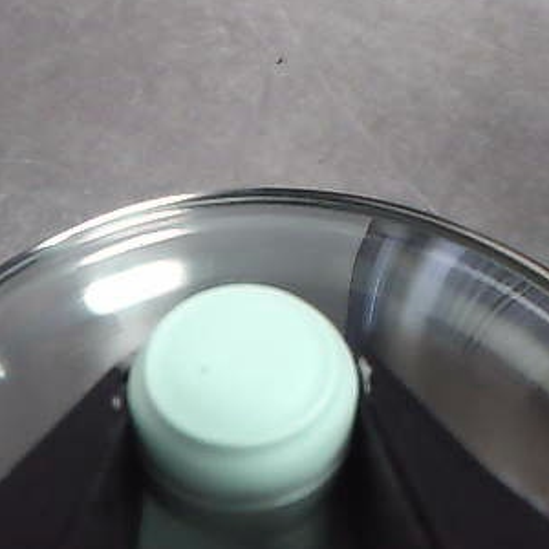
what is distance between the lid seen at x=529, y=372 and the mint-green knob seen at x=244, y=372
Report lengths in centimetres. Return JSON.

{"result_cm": 7.4}

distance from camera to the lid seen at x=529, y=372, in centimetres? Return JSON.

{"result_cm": 15.7}

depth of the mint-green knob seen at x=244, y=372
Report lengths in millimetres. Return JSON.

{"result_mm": 108}

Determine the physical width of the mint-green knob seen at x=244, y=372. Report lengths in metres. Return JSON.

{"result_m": 0.028}

